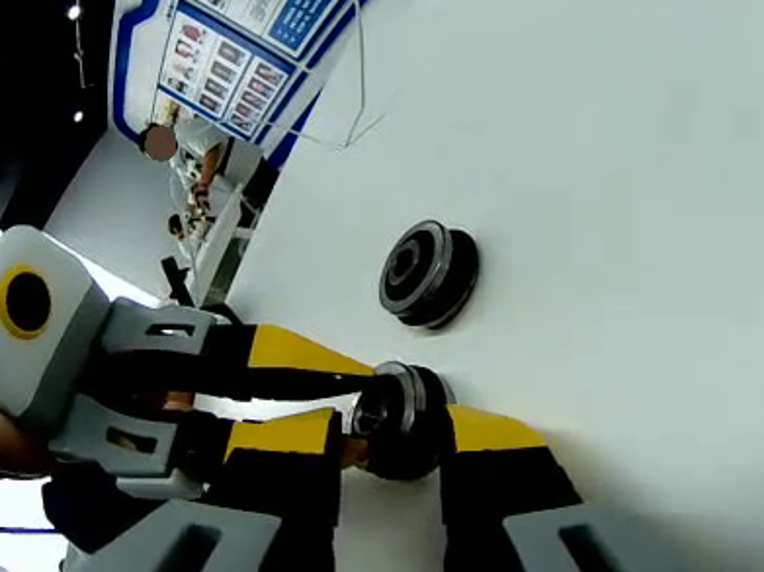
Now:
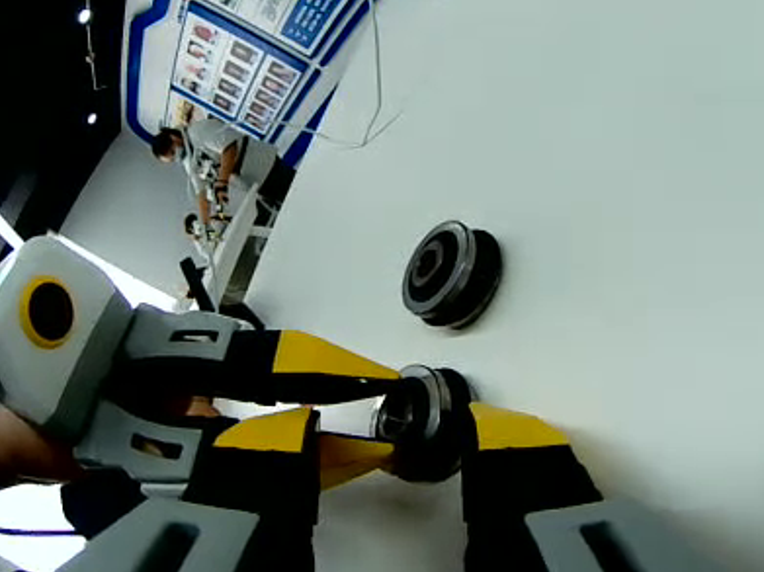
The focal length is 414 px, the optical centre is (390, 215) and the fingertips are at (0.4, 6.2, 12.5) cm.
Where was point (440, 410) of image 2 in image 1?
[414, 408]
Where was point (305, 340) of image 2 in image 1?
[281, 335]
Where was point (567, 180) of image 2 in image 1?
[546, 180]
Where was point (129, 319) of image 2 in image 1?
[106, 311]
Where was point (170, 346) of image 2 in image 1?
[147, 339]
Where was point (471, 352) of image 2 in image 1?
[447, 351]
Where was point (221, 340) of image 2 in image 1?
[197, 334]
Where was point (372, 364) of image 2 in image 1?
[347, 360]
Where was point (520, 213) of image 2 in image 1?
[499, 213]
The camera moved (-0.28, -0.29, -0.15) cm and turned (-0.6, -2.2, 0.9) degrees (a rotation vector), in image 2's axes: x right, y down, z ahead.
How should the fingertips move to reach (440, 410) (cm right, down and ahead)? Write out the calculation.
Same point in image 1: (414, 408)
Lens distortion: too large to triangulate
Depth by eye ≈ 11.9 cm
Right of the camera ≈ 1.5 cm
Down from the camera ≈ 6.1 cm
Offset = (right, down, depth) - fingertips = (1.5, 6.1, 11.9) - (0.4, 6.2, 12.5) = (1.1, -0.1, -0.6) cm
Between the fingers? yes
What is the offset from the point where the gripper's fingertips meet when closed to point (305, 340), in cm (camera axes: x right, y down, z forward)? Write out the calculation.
Same point in image 1: (281, 335)
Lens distortion: small
Without the rotation = (281, 335) rotated by (0.6, 2.2, -0.9) degrees = (300, 331)
Parallax in y = 331 - 340 = -9 px, too small to triangulate
Depth by eye ≈ 14.8 cm
Right of the camera ≈ -3.2 cm
Down from the camera ≈ 4.7 cm
Offset = (right, down, depth) - fingertips = (-3.2, 4.7, 14.8) - (0.4, 6.2, 12.5) = (-3.6, -1.5, 2.3) cm
Between the fingers? no
